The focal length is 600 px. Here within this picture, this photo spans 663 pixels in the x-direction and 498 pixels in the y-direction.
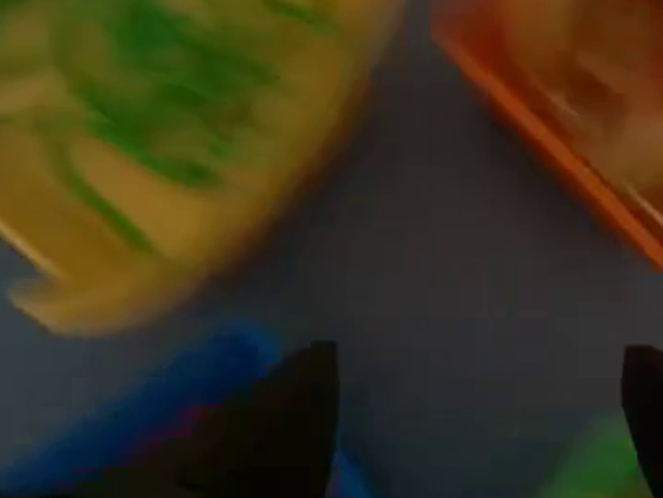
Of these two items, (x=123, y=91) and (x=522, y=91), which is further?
(x=123, y=91)

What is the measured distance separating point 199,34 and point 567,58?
0.144 m

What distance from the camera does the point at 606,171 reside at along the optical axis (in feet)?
0.571

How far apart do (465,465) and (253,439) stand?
16.9 centimetres

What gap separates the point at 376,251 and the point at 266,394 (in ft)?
0.496

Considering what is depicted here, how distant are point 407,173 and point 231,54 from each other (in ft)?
0.272

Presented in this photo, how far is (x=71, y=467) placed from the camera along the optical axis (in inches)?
9.48

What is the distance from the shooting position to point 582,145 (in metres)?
0.175

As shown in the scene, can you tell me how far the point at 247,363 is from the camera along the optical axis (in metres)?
0.238

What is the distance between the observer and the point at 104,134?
0.826 ft

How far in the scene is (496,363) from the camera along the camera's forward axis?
220 mm

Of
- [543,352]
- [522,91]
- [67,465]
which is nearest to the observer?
[522,91]

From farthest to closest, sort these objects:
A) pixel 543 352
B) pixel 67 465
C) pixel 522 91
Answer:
pixel 67 465 → pixel 543 352 → pixel 522 91

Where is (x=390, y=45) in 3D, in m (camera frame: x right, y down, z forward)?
(0.024, -0.080, 0.239)

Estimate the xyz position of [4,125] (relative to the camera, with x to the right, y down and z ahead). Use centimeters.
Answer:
(-12.5, -4.8, 25.9)

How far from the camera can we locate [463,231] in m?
0.227

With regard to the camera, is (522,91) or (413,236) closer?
(522,91)

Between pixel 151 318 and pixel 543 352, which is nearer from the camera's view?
pixel 543 352

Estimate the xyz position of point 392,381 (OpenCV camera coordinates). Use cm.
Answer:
(2.4, 5.0, 22.6)

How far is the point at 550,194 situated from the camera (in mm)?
222

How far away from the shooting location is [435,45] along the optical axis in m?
0.237

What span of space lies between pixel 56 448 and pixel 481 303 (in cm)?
17.2

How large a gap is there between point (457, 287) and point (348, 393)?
0.058 meters
